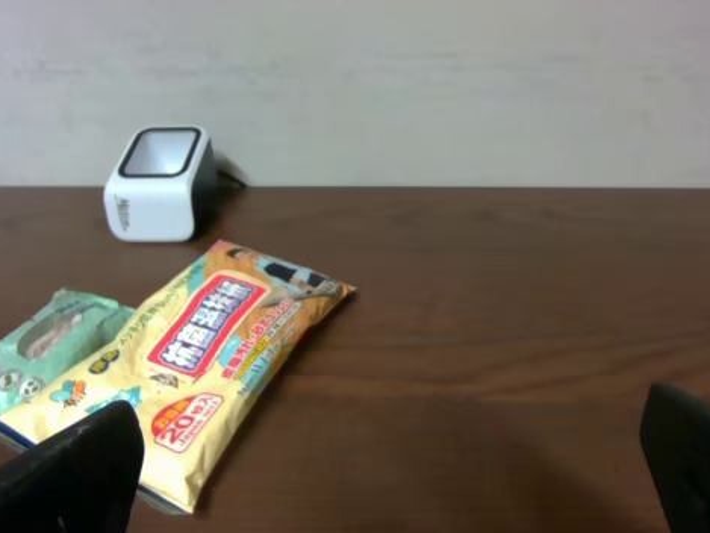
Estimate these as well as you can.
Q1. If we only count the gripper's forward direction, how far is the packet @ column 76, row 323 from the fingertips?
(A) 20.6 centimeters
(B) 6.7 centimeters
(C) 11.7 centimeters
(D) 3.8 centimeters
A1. (A)

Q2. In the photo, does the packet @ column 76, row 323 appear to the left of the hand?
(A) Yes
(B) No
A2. (A)

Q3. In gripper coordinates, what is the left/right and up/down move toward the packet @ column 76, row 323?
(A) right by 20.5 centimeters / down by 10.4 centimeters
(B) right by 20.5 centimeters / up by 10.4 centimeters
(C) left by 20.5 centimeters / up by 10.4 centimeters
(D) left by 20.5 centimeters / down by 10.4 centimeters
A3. (D)

